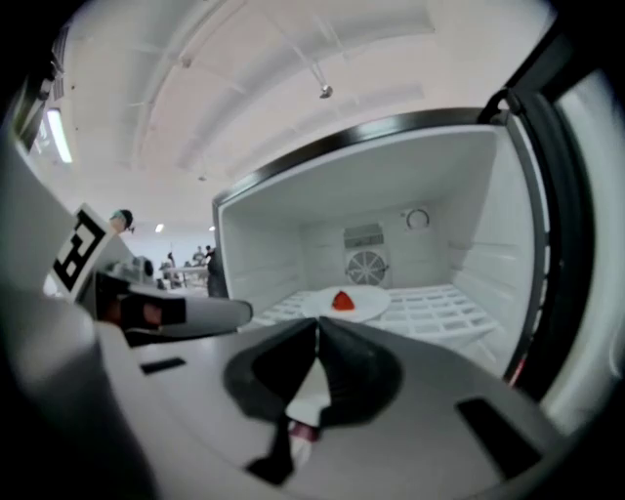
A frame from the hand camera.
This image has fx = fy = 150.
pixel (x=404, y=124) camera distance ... 92 millimetres
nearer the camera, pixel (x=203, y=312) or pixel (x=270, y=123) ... pixel (x=203, y=312)
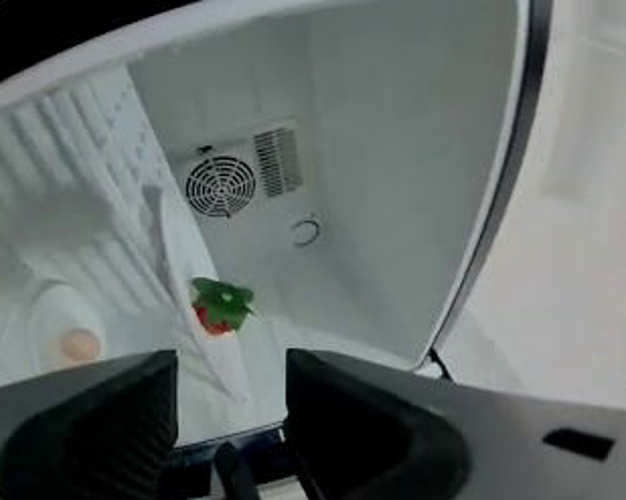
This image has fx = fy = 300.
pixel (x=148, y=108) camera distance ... 237 millimetres
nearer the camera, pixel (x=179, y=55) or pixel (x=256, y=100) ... pixel (x=179, y=55)
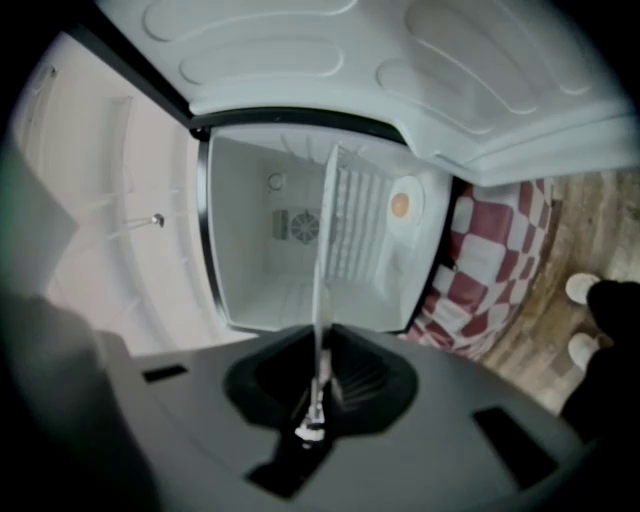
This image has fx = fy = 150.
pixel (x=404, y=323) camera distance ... 318 millimetres
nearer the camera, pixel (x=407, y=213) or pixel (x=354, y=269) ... pixel (x=407, y=213)
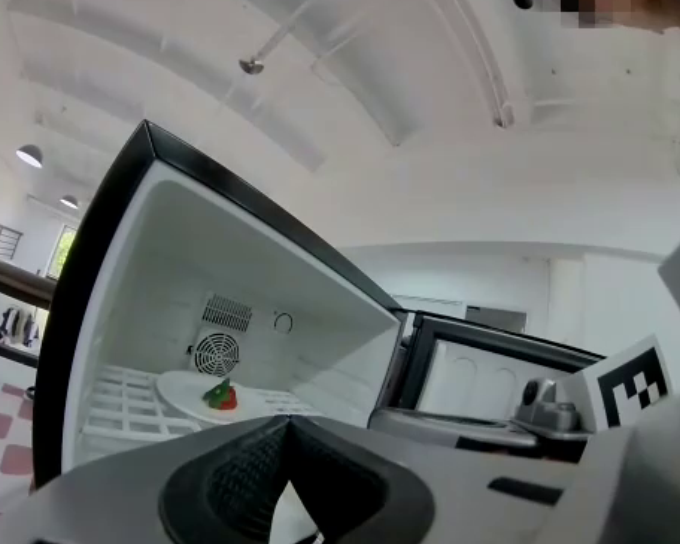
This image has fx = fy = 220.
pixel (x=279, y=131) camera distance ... 2737 millimetres
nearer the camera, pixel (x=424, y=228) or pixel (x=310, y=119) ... pixel (x=424, y=228)
